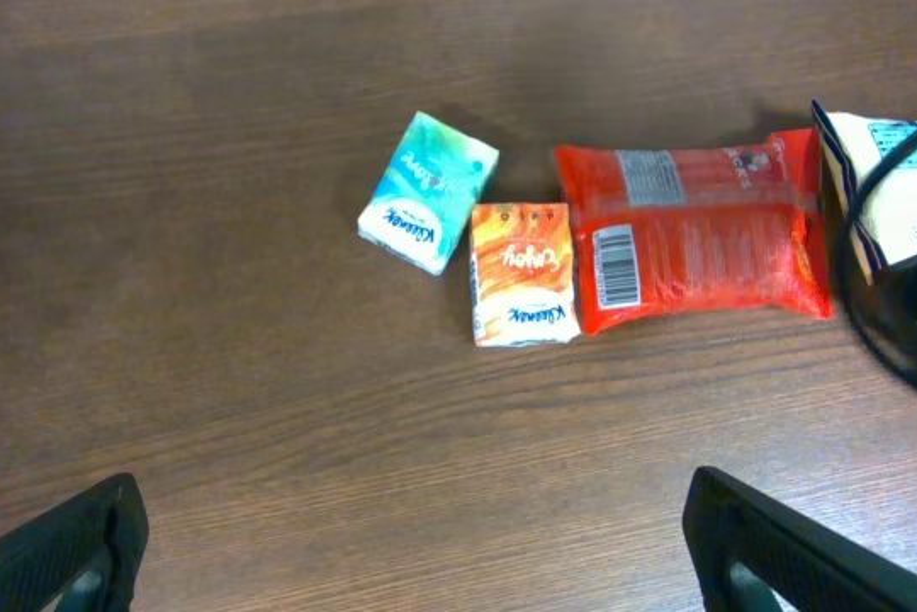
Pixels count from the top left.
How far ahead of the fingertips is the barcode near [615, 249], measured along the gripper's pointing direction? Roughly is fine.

~21 cm

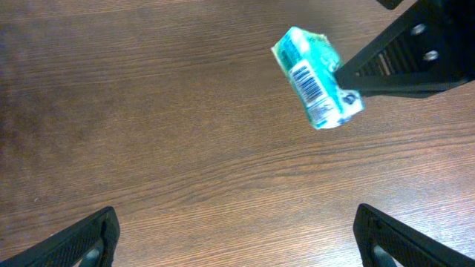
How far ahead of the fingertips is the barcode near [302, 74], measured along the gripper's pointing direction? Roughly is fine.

~13 cm

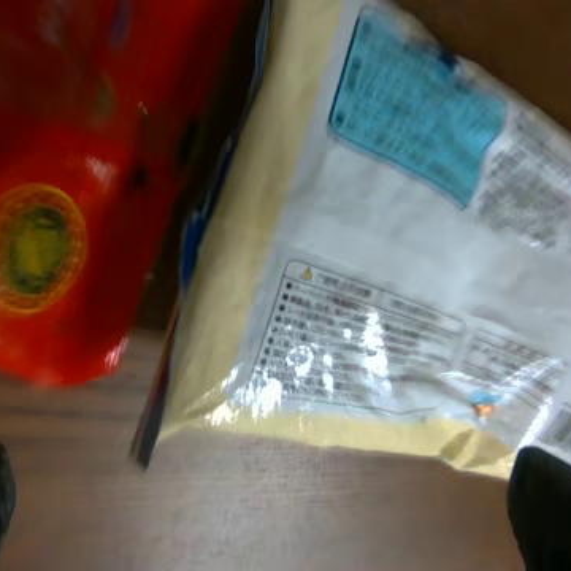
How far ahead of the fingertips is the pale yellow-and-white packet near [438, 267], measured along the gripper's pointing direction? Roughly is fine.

~7 cm

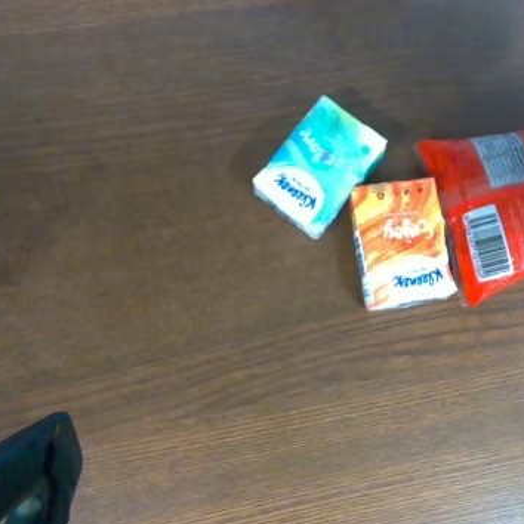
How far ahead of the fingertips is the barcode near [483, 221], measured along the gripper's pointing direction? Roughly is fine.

~20 cm

